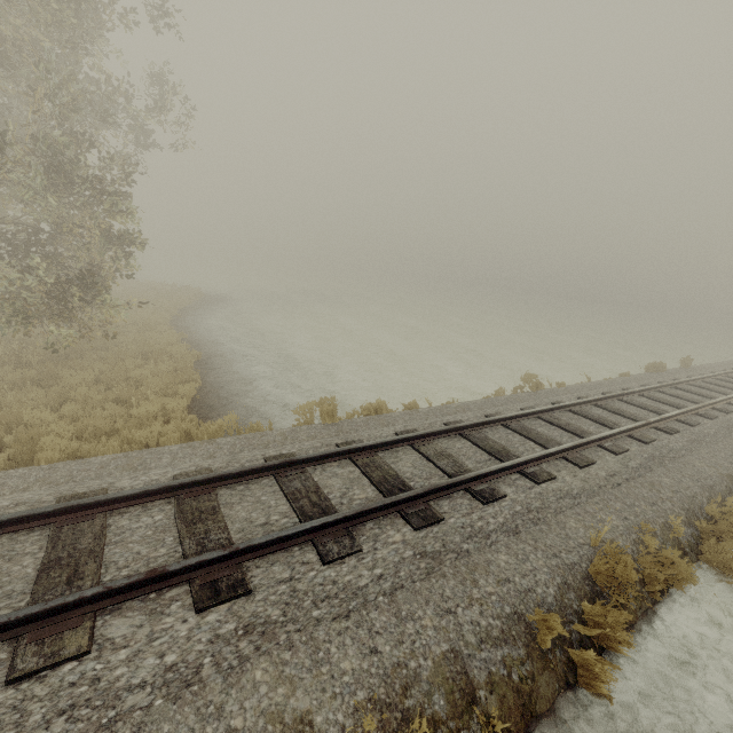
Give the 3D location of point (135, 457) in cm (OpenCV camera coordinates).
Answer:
(-398, 157, 633)

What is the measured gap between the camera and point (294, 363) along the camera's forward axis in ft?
47.7

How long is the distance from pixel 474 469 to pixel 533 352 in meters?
19.1

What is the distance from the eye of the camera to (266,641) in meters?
3.61

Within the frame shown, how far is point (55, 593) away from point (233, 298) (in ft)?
85.8

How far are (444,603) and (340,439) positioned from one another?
3.70m

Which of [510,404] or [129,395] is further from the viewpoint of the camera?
[510,404]

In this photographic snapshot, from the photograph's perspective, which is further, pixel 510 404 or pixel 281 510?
pixel 510 404

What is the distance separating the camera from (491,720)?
11.5ft

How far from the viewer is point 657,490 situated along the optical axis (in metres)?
7.13

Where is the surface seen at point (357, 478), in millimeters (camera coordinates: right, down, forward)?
(-145, 1888, 6195)

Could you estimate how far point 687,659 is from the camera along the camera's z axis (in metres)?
4.82

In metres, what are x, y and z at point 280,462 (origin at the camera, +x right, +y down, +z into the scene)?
(-1.41, 1.56, 5.98)

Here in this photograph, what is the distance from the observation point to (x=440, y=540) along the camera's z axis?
506cm

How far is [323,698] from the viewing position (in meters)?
3.25

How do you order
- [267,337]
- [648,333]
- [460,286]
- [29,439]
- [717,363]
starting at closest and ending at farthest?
[29,439], [267,337], [717,363], [648,333], [460,286]

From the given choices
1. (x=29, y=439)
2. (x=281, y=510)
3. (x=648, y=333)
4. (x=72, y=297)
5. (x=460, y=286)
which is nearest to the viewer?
(x=281, y=510)

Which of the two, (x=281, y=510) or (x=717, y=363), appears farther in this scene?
(x=717, y=363)

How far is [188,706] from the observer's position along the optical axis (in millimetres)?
3086

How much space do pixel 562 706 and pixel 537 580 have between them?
3.94 ft

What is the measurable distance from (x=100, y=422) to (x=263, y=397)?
4.21 m

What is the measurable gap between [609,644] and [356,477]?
385 cm
